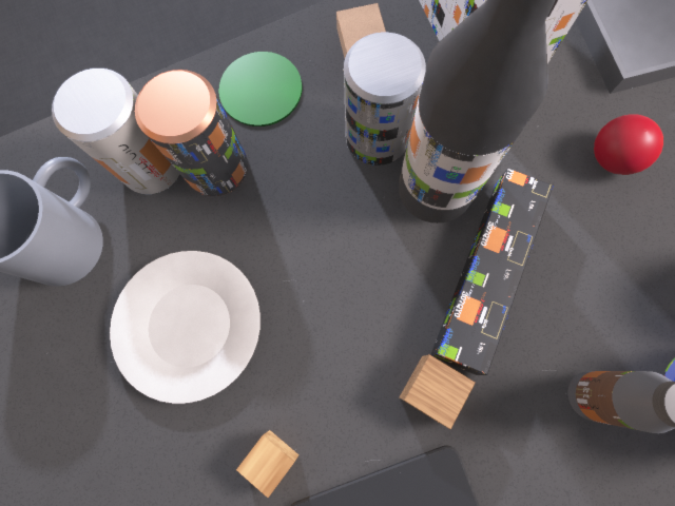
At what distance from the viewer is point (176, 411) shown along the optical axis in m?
0.428

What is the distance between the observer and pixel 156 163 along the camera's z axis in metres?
0.436

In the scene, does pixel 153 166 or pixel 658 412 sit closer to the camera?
pixel 658 412

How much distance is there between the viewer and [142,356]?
0.431m

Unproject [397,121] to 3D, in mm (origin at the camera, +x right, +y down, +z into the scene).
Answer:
(51, -112, 397)

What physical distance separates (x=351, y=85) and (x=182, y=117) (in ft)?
0.443

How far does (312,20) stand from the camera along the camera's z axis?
0.528m

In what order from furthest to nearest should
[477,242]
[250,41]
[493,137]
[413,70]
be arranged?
[250,41] → [477,242] → [413,70] → [493,137]

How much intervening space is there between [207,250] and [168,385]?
132mm

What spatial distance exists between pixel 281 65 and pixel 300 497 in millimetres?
432

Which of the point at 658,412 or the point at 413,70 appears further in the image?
the point at 413,70

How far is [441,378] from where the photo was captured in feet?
1.267

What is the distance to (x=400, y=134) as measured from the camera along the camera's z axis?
1.392 ft

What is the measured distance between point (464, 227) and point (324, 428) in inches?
9.21

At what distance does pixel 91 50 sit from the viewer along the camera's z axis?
1.586 metres

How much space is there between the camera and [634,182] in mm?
468

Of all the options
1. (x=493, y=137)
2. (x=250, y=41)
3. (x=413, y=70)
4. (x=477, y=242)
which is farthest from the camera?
(x=250, y=41)

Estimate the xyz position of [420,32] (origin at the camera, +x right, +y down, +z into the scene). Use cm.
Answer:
(9.2, -24.6, 51.9)

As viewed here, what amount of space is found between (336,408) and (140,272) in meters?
0.225

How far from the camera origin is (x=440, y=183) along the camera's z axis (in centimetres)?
37.4

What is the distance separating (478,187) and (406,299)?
0.415 feet

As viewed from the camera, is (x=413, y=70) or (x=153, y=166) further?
(x=153, y=166)

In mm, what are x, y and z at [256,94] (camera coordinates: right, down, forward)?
(-87, -171, 502)
